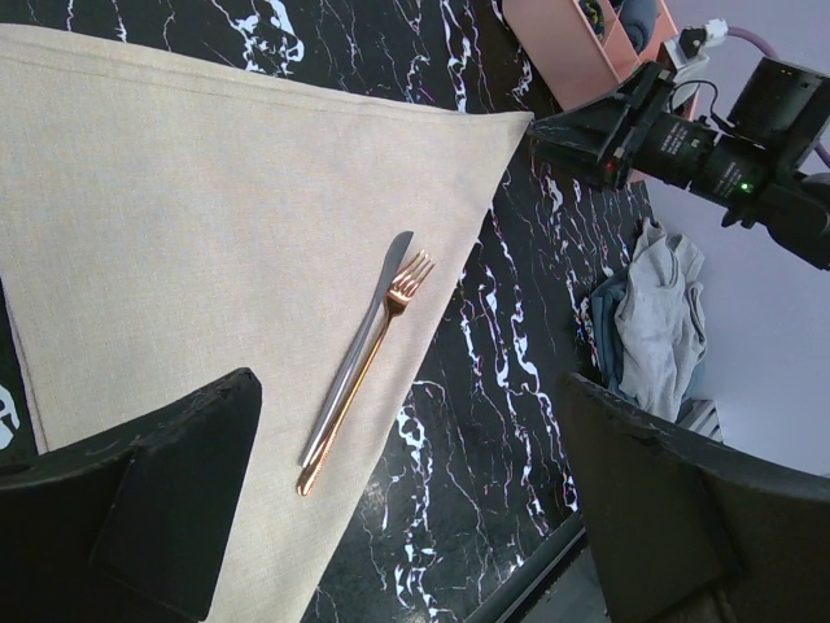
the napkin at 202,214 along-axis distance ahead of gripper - 18.0 cm
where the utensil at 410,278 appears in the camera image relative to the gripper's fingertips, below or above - above
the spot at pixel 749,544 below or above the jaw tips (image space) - below
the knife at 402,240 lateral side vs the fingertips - left
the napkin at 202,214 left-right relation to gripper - left
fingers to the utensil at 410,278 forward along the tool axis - 22.3 cm
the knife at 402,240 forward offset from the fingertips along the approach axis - 25.0 cm
